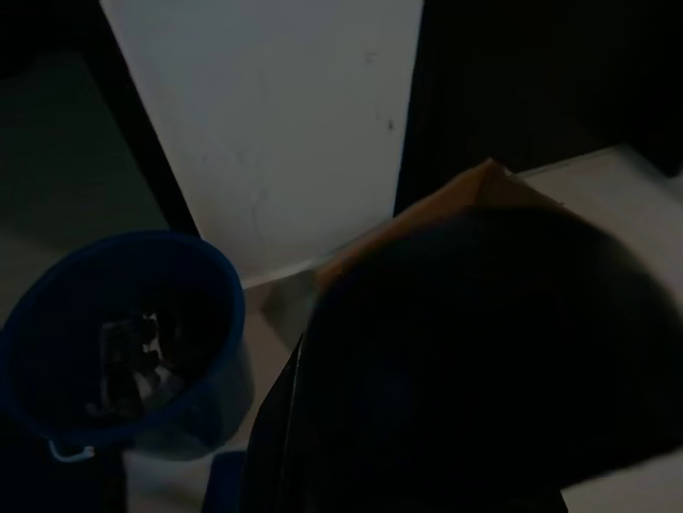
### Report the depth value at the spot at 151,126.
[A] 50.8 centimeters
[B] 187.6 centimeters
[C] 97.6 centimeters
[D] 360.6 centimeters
A

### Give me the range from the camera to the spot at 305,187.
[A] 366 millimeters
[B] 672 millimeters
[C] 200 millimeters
B

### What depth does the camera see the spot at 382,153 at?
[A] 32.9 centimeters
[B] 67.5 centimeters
B

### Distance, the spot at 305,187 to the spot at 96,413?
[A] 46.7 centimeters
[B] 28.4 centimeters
A

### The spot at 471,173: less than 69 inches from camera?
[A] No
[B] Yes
B

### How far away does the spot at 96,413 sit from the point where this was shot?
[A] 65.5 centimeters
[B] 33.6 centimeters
A

